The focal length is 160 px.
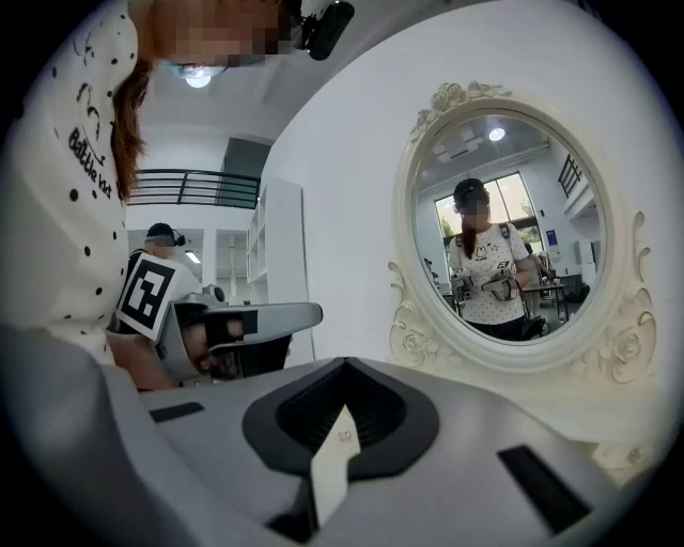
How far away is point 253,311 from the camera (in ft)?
0.38

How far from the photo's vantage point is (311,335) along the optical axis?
1.01 metres

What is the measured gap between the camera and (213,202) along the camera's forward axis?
100.16 inches

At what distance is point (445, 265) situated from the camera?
1.175 feet

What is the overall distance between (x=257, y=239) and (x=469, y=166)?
1.42 m

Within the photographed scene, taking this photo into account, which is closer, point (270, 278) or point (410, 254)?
point (410, 254)

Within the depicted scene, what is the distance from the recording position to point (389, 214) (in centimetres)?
49.1

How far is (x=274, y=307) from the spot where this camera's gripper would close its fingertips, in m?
0.06

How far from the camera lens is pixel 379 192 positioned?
0.52m

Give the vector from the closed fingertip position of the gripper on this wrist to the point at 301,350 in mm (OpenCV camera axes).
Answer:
(-262, 422, 853)

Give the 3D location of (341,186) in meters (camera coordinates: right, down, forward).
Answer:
(-0.013, -0.421, 0.697)

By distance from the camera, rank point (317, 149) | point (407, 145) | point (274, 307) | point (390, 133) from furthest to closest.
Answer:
point (317, 149) > point (390, 133) > point (407, 145) > point (274, 307)

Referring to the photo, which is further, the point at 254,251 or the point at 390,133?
the point at 254,251

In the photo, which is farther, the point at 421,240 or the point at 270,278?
the point at 270,278

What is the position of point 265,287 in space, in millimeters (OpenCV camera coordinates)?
(-764, 111, 1477)

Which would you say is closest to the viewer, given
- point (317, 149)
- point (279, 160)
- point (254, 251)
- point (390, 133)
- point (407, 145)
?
point (407, 145)

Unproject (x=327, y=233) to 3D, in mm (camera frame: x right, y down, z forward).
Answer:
(-85, -220, 807)

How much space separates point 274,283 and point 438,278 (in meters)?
0.84

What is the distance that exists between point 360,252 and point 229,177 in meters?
3.85

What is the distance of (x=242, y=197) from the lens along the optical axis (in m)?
2.88

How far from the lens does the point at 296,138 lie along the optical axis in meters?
1.25

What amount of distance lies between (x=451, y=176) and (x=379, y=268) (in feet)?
1.14

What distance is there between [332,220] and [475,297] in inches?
25.94

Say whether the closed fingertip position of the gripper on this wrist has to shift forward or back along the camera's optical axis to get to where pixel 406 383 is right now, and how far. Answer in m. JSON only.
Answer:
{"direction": "back", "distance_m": 0.037}

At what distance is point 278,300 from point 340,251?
0.48m

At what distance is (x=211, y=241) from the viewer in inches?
91.41

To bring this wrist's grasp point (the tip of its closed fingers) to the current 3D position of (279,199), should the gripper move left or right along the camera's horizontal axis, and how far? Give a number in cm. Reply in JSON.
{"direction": "left", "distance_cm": 42.6}
